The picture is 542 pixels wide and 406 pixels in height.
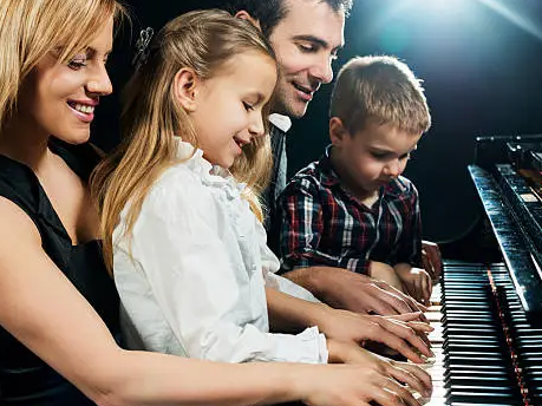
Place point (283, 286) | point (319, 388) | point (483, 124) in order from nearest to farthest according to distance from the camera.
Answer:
point (319, 388) < point (283, 286) < point (483, 124)

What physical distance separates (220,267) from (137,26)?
1.91 metres

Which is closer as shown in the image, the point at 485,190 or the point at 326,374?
the point at 326,374

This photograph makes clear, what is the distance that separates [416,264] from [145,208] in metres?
1.23

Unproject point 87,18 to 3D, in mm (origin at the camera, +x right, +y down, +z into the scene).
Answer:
(-353, -356, 1620)

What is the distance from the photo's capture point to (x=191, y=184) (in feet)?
5.34

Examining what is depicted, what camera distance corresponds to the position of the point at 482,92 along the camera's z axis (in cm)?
350

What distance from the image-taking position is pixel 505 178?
219cm

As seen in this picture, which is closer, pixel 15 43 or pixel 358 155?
pixel 15 43

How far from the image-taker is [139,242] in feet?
5.23

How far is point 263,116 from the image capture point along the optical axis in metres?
2.09

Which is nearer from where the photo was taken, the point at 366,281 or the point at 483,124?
the point at 366,281

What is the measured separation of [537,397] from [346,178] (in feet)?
4.32

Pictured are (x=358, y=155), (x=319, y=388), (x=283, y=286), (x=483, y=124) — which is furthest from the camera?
(x=483, y=124)

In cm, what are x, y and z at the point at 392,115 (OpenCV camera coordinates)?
(39, -28, 266)

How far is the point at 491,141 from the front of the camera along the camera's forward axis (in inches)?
100

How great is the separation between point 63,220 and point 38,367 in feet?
0.99

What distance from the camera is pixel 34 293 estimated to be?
144 centimetres

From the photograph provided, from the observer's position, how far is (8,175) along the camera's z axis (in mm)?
1576

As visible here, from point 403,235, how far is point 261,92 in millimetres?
1037

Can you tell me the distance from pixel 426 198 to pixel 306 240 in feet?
3.96

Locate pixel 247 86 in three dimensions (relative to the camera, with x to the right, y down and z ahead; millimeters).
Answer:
(-51, -251, 1803)

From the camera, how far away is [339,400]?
1392 millimetres
